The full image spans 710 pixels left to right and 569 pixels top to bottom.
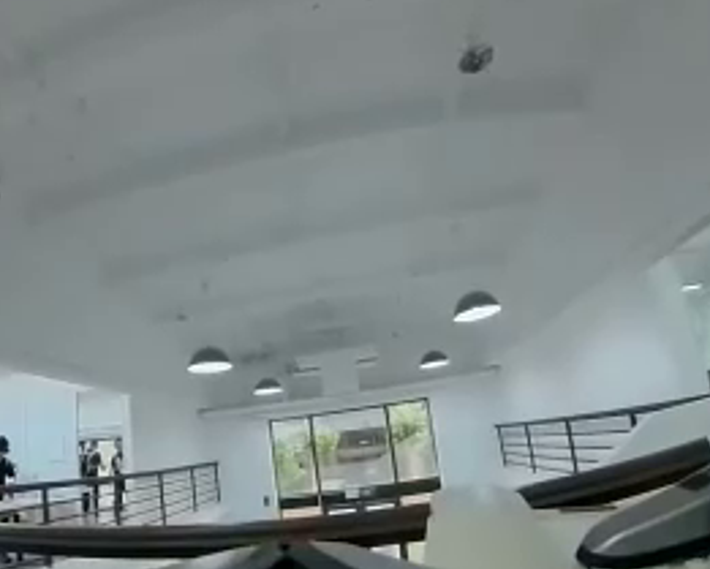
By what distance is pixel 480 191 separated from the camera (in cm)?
462.9

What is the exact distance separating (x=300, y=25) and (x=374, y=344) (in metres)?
5.43

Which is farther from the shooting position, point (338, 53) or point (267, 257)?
point (267, 257)

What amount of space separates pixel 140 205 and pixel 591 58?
4243 millimetres

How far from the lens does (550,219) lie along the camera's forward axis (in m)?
5.10

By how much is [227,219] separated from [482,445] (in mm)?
5829

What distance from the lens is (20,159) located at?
267.6cm

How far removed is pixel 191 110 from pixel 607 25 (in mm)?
3263

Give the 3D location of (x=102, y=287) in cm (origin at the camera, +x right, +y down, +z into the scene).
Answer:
(-305.4, -4.0, 442.1)

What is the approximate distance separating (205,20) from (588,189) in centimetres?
438.5

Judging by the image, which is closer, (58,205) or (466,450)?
(58,205)

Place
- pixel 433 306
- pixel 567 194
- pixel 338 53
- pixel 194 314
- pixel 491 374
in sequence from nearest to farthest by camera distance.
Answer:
pixel 338 53 < pixel 567 194 < pixel 194 314 < pixel 433 306 < pixel 491 374

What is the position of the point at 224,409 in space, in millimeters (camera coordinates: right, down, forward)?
(-2398, 2318, 7105)

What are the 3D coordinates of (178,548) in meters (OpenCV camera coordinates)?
(-0.392, 0.606, 0.762)

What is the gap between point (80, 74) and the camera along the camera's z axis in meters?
2.31

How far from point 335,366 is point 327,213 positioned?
10.986 feet

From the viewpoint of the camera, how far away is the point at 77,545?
2.468 feet

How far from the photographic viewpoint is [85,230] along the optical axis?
3.77m

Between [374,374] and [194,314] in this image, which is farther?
[374,374]

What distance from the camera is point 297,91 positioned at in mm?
3066

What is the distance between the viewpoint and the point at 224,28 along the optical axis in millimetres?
2412

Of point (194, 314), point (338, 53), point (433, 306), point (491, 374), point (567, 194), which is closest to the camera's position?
point (338, 53)

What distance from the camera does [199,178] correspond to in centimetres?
363.5
